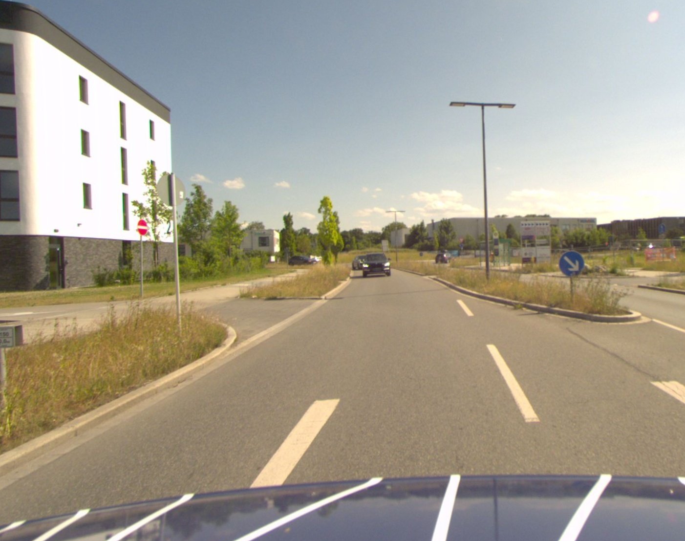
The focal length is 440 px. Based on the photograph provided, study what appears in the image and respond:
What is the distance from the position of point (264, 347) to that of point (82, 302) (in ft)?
40.9

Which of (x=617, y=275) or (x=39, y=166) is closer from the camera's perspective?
(x=617, y=275)

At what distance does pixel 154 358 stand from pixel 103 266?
28.6 metres

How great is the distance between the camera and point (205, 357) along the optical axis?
7502 millimetres

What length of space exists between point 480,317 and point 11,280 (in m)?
25.7

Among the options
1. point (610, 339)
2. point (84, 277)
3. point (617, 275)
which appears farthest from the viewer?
point (84, 277)

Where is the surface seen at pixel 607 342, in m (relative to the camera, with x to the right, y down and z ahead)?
(4.32, 1.20, 6.49)

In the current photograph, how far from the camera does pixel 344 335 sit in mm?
9125

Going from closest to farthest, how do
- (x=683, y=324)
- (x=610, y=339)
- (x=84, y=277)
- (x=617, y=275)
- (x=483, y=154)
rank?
1. (x=610, y=339)
2. (x=683, y=324)
3. (x=483, y=154)
4. (x=617, y=275)
5. (x=84, y=277)

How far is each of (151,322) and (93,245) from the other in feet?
79.0

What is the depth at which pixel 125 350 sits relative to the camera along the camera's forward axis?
28.1 feet

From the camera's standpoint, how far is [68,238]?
29420 millimetres

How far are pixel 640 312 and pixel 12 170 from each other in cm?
2948

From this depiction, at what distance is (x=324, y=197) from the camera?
1389 inches

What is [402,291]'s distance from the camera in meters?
18.0

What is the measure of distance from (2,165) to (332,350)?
1013 inches

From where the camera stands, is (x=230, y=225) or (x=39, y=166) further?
(x=230, y=225)

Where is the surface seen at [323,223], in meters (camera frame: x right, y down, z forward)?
(-1.00, -3.62, 35.25)

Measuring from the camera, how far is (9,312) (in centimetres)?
1720

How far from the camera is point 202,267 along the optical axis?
2948 cm

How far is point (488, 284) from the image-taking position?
15.0 metres

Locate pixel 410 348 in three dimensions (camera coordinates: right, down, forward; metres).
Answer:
(1.20, 1.30, 7.47)

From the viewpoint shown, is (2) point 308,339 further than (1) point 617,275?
No
